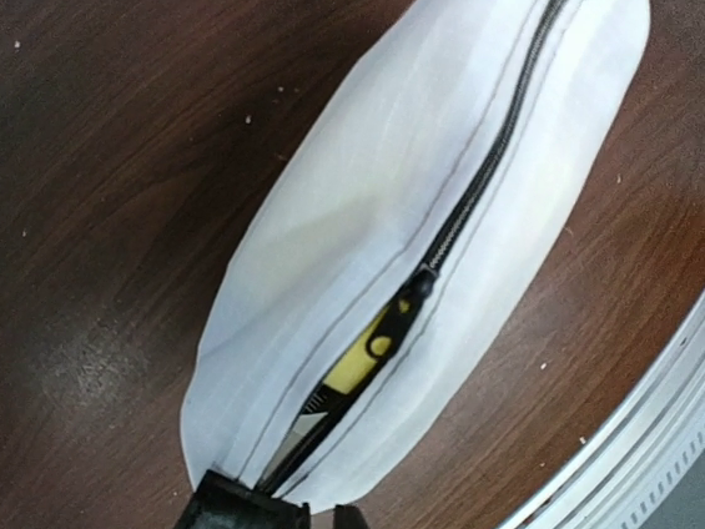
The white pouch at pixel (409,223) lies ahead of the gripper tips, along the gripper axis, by 1.0 in.
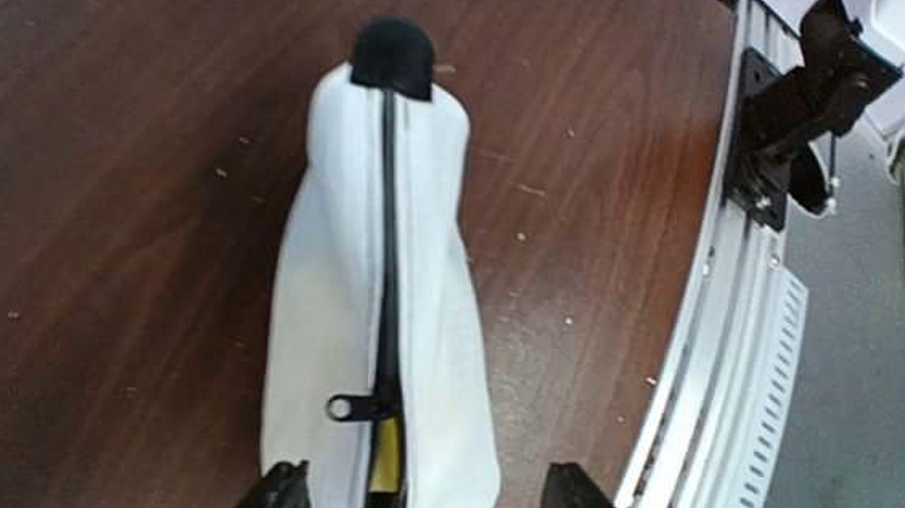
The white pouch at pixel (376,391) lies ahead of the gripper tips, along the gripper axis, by 1.9 in.
